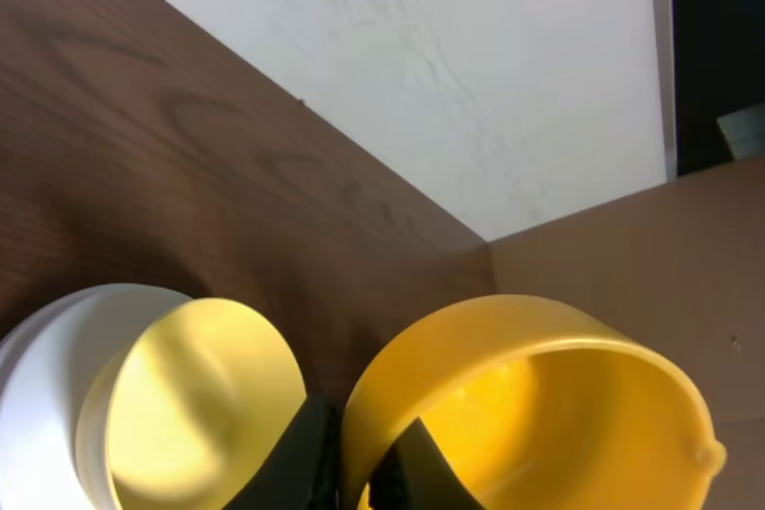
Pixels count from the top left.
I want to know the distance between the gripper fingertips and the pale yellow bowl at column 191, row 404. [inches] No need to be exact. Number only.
8

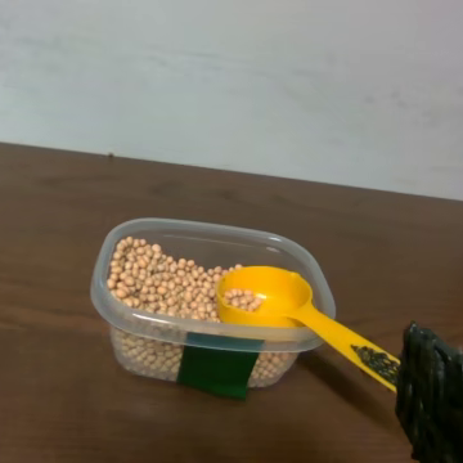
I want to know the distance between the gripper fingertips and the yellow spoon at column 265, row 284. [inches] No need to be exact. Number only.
9

